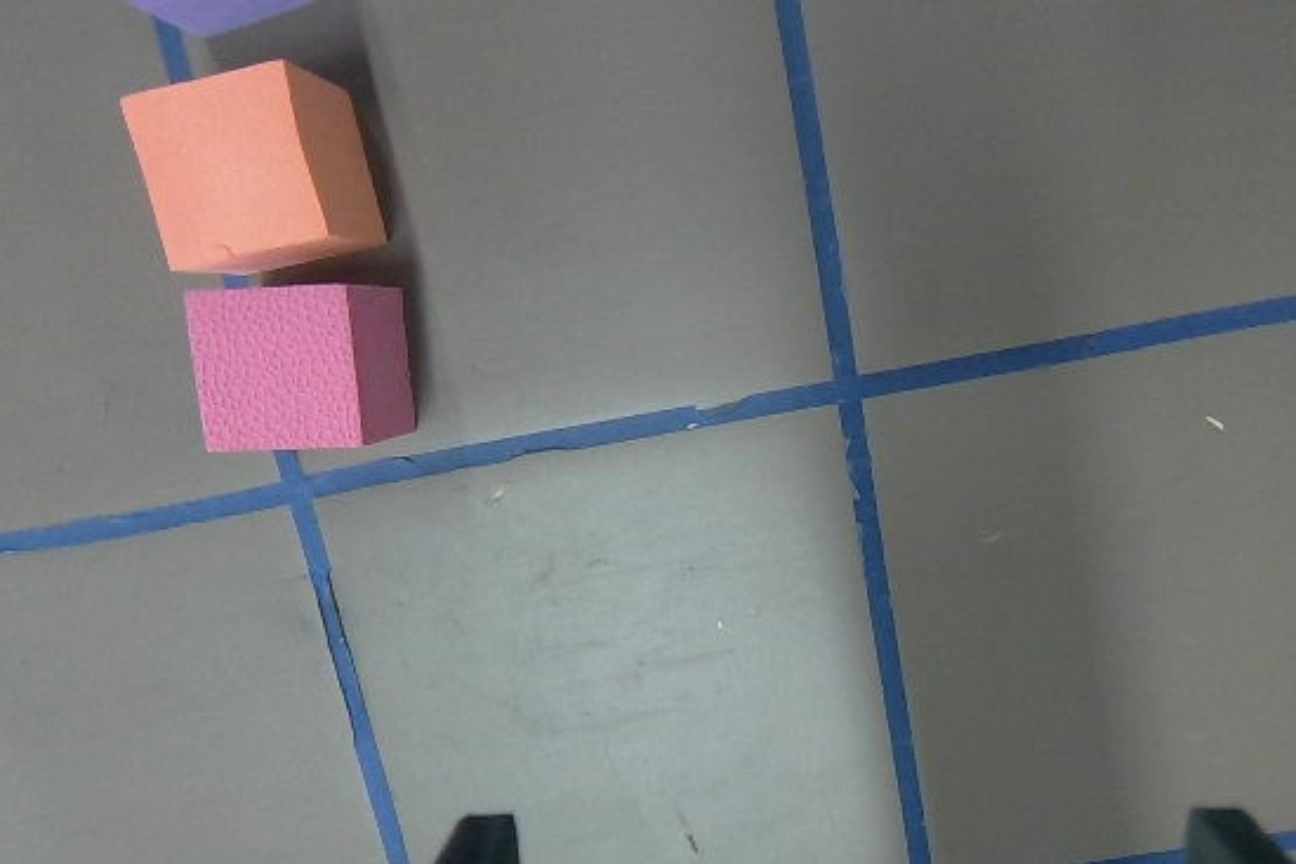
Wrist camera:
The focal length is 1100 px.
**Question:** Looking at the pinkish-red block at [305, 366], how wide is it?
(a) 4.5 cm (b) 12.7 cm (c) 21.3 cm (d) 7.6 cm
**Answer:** d

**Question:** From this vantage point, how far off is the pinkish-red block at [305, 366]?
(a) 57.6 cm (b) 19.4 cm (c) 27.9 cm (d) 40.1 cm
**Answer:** d

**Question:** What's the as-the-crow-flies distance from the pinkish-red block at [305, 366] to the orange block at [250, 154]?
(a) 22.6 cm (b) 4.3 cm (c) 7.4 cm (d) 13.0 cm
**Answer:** c

